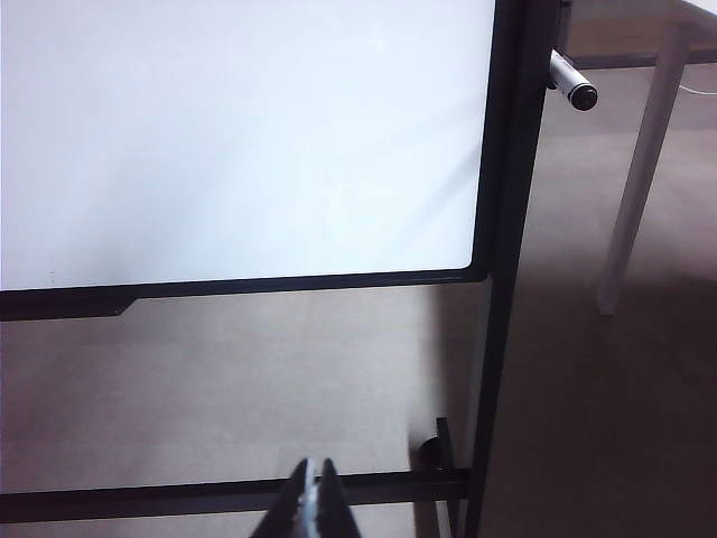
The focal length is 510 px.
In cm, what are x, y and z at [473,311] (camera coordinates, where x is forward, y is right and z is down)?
(144.7, 30.8, 12.4)

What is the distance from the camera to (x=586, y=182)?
1.979 metres

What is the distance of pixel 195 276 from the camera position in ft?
1.511

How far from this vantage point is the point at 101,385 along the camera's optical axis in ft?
4.333

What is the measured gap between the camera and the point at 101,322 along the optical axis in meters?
1.512

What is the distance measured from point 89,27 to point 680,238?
1783 mm

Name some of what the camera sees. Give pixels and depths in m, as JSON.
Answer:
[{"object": "marker pen", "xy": [571, 84], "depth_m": 0.338}, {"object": "white table leg", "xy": [641, 168], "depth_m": 1.184}]

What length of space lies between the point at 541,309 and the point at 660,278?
1.272 ft

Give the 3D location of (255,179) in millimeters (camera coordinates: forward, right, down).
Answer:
(405, -87, -70)

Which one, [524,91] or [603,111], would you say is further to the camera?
[603,111]

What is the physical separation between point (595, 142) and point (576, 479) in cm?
165.8

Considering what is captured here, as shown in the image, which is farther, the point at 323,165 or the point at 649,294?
the point at 649,294

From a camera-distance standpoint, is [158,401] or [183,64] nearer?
[183,64]

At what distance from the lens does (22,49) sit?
0.344 m

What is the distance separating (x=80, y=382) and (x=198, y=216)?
1.143 metres

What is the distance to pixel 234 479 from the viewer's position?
1.088 metres

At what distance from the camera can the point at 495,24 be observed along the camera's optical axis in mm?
338

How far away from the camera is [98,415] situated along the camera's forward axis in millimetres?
1247
